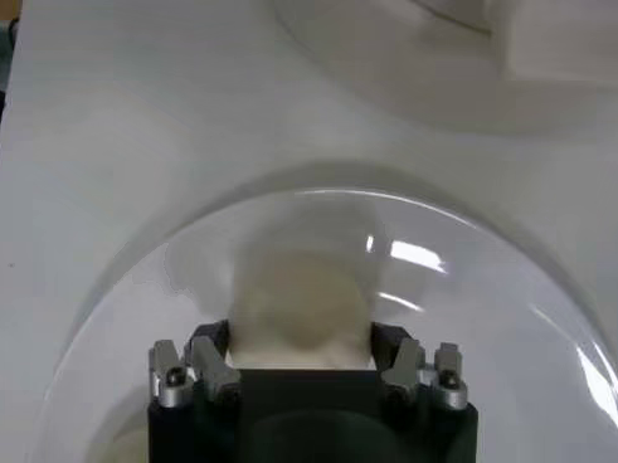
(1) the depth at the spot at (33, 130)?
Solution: 25.2 centimetres.
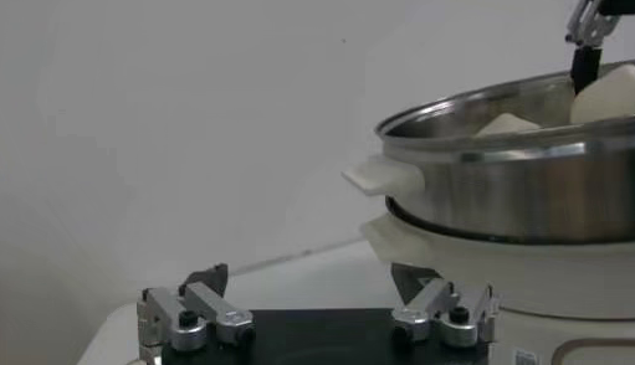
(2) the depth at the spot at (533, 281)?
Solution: 27.9 centimetres.
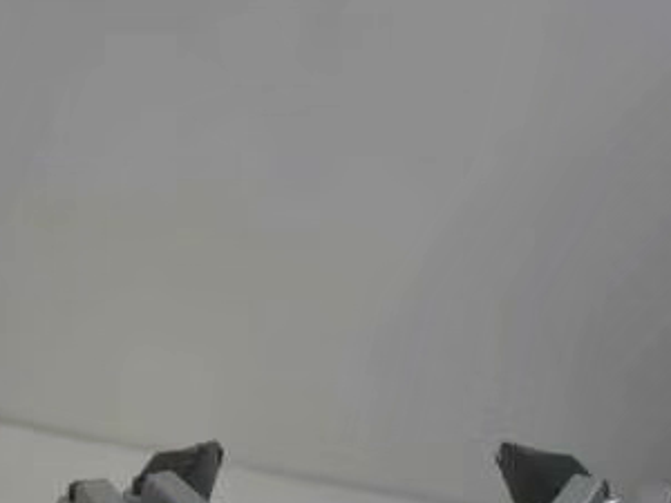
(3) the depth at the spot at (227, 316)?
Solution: 64.8 centimetres.
